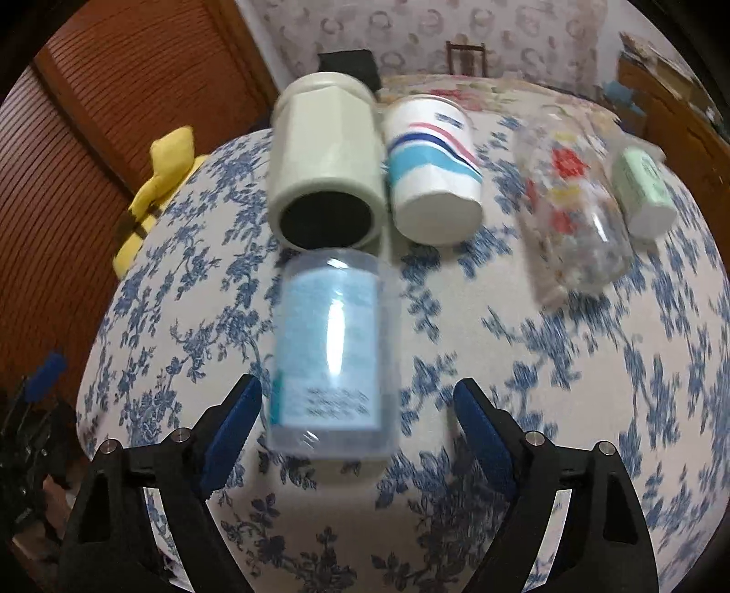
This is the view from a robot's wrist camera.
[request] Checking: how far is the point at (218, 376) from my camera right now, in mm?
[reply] It's about 164 mm away.
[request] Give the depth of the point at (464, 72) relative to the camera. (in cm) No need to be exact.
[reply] Roughly 126 cm.
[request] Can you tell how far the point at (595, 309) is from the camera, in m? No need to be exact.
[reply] 0.12 m.
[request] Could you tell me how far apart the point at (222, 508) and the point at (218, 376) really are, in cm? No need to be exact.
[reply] About 9 cm, straight-line.
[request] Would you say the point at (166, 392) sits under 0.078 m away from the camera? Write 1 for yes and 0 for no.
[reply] 0
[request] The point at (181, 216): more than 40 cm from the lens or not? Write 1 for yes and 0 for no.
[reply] 0
